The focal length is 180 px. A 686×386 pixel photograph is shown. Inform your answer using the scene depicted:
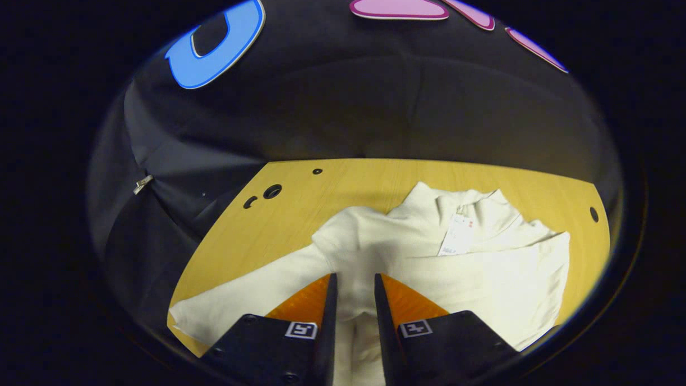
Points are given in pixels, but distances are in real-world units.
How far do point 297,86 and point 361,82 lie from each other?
11.8cm

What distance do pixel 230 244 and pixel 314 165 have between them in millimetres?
299

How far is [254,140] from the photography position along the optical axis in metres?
0.444

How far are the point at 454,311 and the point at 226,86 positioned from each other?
1.895ft

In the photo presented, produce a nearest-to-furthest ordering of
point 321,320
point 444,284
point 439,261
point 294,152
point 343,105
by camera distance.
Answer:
1. point 321,320
2. point 444,284
3. point 439,261
4. point 343,105
5. point 294,152

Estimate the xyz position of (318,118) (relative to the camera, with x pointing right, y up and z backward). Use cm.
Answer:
(-5.0, 17.1, -33.6)

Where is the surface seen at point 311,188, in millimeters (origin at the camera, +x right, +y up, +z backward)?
(-70, 11, -387)

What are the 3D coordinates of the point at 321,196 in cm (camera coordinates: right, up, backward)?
(-4.4, -0.7, -36.2)

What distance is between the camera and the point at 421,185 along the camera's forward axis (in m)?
0.309

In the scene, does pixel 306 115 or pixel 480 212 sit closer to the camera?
pixel 480 212

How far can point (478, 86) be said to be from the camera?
16.8 centimetres

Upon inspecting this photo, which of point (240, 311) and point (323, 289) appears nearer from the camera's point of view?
point (323, 289)

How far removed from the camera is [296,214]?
1.106ft

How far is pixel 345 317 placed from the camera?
6.34 inches

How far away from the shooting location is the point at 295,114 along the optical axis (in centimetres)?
33.8

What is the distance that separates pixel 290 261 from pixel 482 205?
0.335 meters

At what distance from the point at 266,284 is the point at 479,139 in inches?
18.59

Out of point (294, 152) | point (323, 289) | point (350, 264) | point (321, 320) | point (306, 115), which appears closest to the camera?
point (321, 320)

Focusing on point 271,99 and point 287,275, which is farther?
point 271,99

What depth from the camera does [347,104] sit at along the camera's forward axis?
28.8 centimetres

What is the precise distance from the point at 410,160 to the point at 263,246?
1.191 feet

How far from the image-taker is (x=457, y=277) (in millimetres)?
165

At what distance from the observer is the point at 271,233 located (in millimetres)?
313
